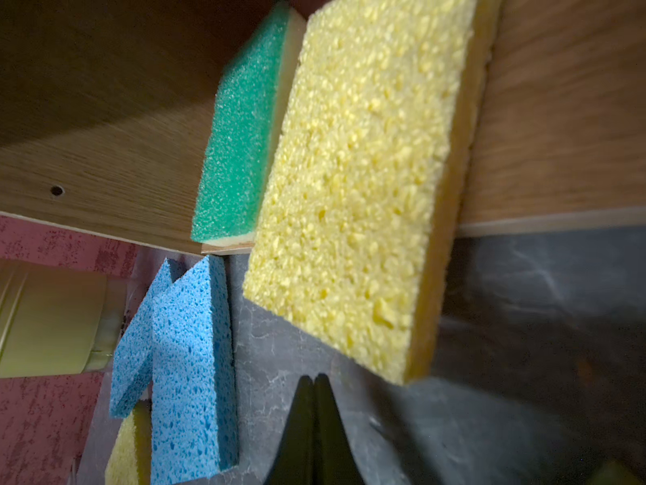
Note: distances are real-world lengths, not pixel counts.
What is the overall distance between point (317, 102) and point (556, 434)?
116 millimetres

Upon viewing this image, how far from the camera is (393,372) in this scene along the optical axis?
0.216 ft

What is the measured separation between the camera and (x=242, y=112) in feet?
0.475

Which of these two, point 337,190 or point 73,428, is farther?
point 73,428

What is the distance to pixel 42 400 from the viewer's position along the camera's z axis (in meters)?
0.414

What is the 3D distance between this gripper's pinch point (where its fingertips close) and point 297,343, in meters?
0.041

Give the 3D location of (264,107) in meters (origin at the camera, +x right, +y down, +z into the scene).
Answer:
(-0.028, -0.061, 0.128)

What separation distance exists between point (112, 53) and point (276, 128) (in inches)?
5.18

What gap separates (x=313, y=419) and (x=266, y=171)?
0.092 m

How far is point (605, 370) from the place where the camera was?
6.6 centimetres

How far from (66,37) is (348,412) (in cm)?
23.7

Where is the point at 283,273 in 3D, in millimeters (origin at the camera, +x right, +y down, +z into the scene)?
(-15, 10, 99)

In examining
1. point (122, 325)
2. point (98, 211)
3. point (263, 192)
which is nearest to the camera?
point (263, 192)

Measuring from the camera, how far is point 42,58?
0.139 m

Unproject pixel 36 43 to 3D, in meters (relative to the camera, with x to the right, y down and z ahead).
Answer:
(-0.157, -0.102, 0.137)

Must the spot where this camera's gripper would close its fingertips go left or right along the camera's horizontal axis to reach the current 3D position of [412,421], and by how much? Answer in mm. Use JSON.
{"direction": "right", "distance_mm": 35}

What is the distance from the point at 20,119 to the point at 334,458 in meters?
0.208

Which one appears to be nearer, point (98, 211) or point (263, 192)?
point (263, 192)

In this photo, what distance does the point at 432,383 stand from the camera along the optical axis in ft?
0.297

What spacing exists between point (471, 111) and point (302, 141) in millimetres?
58

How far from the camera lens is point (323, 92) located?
4.10 inches

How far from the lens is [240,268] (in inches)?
7.58

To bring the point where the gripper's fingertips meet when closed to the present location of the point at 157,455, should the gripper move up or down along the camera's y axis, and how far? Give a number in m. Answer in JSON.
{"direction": "down", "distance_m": 0.081}

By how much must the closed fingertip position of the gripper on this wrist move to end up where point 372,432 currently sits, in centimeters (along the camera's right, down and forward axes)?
(2.4, 1.6, 0.5)

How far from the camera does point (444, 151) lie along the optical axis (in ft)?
0.220

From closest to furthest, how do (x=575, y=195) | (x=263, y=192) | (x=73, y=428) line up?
1. (x=575, y=195)
2. (x=263, y=192)
3. (x=73, y=428)

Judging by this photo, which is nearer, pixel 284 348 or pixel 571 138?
pixel 571 138
